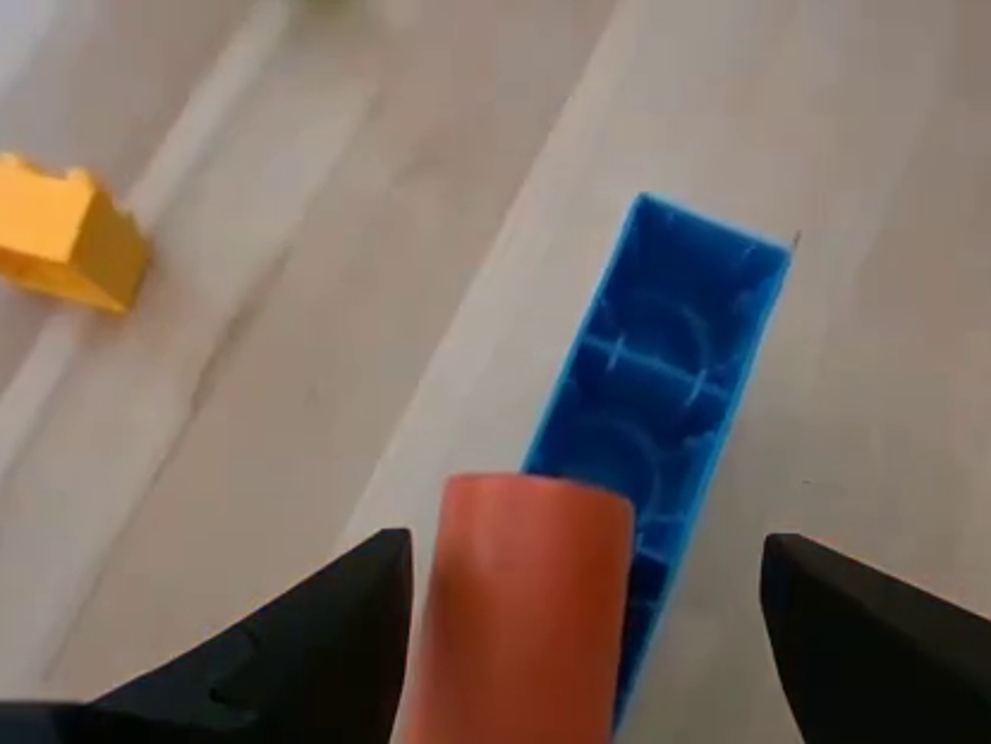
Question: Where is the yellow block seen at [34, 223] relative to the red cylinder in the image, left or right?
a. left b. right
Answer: a

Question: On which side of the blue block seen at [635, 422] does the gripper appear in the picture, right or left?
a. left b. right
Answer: a

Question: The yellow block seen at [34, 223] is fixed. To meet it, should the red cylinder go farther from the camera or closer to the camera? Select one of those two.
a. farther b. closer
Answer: a

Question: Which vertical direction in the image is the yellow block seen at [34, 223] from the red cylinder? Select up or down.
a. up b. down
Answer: a

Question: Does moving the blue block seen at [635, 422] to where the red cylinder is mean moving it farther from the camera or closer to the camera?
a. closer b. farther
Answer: a

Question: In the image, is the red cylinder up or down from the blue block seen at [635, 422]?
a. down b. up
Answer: a

